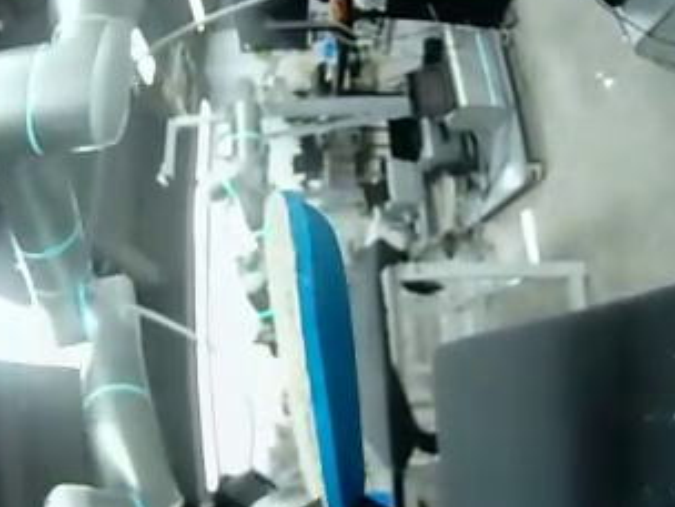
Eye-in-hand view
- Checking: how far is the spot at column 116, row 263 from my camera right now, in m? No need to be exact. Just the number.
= 4.3
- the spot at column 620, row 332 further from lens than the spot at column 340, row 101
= No.
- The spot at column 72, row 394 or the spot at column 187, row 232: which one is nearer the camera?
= spot at column 72, row 394
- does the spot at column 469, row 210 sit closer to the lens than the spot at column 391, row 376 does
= No.
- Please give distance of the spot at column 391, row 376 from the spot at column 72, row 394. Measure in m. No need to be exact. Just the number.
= 3.3
